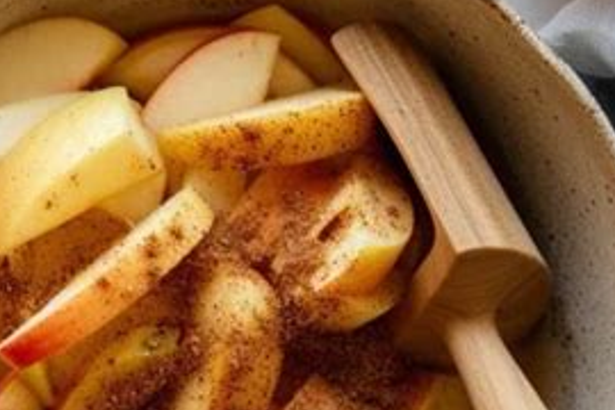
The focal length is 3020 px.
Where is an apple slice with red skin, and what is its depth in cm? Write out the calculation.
Position in the image: (112, 281)
Edge pixels: (10, 363), (206, 206)
Span in pixels = √((206 - 10)² + (363 - 206)²) = 251 px
True span ≈ 5.3 cm
Distance = focal length · true span / span in pixels = 3020 · 5.3 / 251 = 63.8 cm
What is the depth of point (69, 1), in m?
0.667
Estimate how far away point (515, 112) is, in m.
0.660
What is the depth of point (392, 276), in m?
0.654
